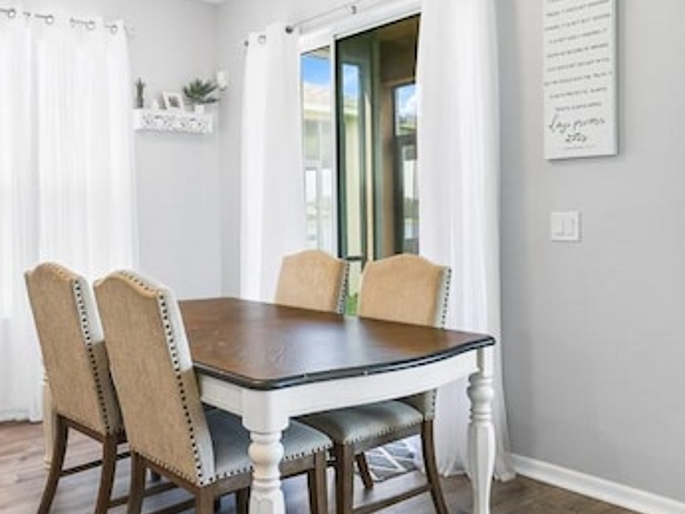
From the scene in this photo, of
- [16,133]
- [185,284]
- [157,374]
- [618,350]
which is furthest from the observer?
[185,284]

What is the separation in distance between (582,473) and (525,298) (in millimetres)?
716

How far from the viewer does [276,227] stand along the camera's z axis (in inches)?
170

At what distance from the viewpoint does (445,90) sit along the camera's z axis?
130 inches

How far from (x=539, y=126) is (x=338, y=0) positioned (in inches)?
58.8

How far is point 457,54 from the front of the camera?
3.27 meters

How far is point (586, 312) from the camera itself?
9.90 ft

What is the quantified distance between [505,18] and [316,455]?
2.02 meters

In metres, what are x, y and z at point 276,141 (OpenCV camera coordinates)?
(-0.39, -0.68, 4.28)

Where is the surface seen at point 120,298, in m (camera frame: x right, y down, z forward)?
(-0.64, 0.12, 2.05)

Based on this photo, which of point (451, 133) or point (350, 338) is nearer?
point (350, 338)

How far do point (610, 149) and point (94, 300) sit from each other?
78.0 inches

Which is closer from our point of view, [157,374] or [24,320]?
[157,374]

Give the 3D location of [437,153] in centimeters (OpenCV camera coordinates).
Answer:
(42, -47, 334)

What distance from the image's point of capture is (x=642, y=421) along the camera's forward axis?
2895 mm

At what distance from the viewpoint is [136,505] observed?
228cm

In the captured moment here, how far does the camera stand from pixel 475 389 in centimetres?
242

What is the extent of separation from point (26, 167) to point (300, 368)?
2675mm

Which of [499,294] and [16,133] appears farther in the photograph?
[16,133]

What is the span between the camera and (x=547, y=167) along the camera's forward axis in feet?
10.2

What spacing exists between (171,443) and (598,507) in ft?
5.72

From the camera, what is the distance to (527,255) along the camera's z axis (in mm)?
3188

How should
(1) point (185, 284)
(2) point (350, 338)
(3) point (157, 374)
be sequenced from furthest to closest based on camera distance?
(1) point (185, 284) > (2) point (350, 338) > (3) point (157, 374)
